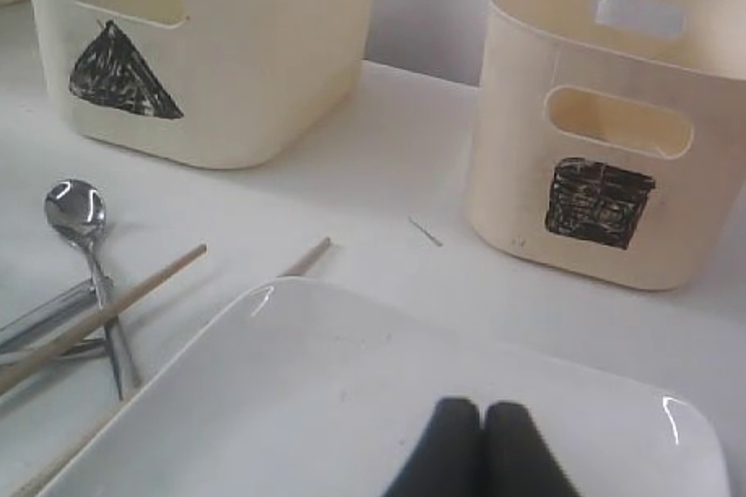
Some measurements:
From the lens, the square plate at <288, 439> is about 33.6 centimeters away.
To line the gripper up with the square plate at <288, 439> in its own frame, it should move 7.8 centimeters to the left and 12.4 centimeters down.
